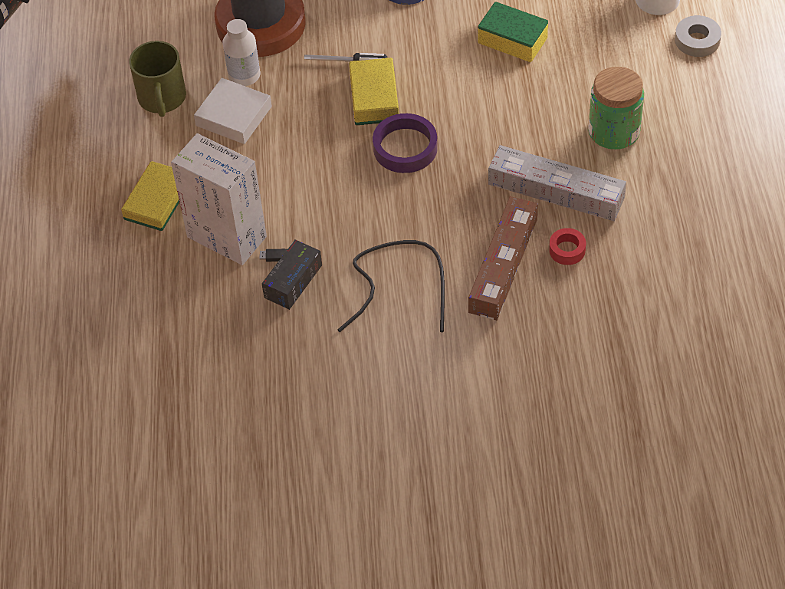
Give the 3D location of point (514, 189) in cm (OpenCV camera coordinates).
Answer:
(17.7, -15.3, 263.3)

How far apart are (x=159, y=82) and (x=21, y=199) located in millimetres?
268

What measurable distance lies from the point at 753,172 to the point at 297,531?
86.8 cm

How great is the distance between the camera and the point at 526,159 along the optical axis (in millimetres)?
2624

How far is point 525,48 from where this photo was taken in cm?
276.5

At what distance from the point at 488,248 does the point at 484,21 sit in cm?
43.8

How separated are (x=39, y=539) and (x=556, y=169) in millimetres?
895

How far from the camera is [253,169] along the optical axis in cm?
247.9

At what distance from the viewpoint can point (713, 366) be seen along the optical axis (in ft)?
8.04

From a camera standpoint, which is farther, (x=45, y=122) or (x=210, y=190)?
(x=45, y=122)

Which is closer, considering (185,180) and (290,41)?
(185,180)

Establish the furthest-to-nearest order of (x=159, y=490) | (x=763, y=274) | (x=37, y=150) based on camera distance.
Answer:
(x=37, y=150) > (x=763, y=274) > (x=159, y=490)

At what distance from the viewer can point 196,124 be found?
8.969ft

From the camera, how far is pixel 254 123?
2717mm

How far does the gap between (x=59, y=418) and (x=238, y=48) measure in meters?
0.64

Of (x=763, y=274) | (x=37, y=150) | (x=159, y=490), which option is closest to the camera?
(x=159, y=490)

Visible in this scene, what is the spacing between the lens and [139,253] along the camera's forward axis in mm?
2602

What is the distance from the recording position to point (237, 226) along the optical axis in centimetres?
251.2

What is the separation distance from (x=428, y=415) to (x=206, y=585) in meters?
0.38

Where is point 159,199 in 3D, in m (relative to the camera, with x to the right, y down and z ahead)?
(-0.338, -0.139, 2.627)

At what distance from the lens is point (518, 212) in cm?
256.9

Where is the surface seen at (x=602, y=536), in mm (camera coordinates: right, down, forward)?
(267, 309, 2309)

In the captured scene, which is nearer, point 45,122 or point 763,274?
point 763,274
